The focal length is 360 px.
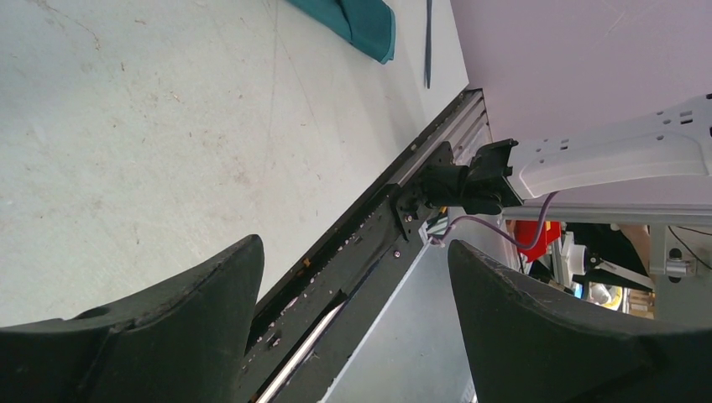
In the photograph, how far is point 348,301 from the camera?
1.416ft

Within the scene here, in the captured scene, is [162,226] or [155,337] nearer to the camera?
[155,337]

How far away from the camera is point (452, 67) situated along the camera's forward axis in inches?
25.80

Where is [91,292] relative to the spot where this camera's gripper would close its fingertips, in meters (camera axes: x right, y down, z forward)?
(-0.175, 0.042, 0.088)

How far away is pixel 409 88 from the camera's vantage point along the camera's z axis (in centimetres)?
54.4

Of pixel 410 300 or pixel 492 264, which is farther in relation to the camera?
pixel 410 300

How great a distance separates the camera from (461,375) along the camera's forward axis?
69.0 cm

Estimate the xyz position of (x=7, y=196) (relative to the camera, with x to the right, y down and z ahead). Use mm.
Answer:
(-201, -3, 205)

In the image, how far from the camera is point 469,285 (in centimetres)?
11.9

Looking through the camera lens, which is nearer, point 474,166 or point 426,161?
point 474,166

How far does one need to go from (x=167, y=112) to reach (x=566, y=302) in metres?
0.287

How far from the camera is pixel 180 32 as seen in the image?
280mm

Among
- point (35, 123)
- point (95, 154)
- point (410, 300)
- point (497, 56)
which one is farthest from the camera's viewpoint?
point (497, 56)

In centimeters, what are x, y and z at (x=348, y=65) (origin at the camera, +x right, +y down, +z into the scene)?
(-1.1, -16.6, 43.7)

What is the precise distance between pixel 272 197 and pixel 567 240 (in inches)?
53.71

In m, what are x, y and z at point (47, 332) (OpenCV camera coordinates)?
(-0.041, 0.017, 0.047)

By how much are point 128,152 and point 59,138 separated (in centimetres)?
3.9

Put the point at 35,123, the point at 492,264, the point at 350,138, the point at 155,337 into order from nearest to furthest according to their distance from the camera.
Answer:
the point at 155,337
the point at 492,264
the point at 35,123
the point at 350,138

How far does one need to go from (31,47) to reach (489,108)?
747mm

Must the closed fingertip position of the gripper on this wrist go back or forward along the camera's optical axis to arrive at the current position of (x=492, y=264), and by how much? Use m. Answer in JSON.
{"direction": "back", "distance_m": 0.040}

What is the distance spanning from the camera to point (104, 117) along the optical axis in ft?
0.793

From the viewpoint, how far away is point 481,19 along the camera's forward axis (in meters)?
0.683

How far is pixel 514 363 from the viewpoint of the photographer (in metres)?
0.087

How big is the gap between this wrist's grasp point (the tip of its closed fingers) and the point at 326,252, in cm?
26.4

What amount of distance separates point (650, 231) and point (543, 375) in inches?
39.40

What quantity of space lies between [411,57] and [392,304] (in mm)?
368

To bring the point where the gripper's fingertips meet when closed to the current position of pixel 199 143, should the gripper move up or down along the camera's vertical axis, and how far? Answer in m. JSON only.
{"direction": "up", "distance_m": 0.066}
